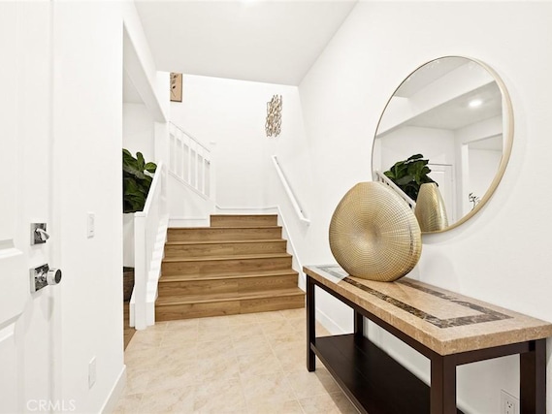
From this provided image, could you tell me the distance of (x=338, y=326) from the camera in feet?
8.02

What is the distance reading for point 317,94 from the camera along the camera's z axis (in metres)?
2.86

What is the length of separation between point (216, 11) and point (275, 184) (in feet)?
8.97

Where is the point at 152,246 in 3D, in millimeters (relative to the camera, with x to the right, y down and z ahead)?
(-1340, 432, 3195)

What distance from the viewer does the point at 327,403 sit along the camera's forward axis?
1625mm

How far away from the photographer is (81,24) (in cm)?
122

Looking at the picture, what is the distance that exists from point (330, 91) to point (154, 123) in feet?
8.46

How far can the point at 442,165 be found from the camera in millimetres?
1434

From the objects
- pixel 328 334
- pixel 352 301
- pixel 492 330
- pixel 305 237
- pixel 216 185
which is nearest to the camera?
pixel 492 330

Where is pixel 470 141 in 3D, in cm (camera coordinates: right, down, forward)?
(85, -29, 129)

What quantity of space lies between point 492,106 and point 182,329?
8.81 ft

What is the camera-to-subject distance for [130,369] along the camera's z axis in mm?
1956

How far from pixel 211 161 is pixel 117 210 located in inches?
107

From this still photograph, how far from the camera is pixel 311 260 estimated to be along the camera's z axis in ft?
9.92

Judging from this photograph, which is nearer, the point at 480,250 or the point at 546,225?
the point at 546,225

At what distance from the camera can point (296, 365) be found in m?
2.03

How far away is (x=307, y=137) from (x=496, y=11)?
208 cm

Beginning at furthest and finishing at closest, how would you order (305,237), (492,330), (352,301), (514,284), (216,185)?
(216,185), (305,237), (352,301), (514,284), (492,330)

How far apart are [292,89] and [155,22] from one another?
71.9 inches

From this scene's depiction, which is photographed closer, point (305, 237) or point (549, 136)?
point (549, 136)

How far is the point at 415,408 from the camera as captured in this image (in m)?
1.26

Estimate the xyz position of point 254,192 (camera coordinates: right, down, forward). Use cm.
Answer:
(-38, -26, 523)

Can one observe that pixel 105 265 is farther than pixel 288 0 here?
No
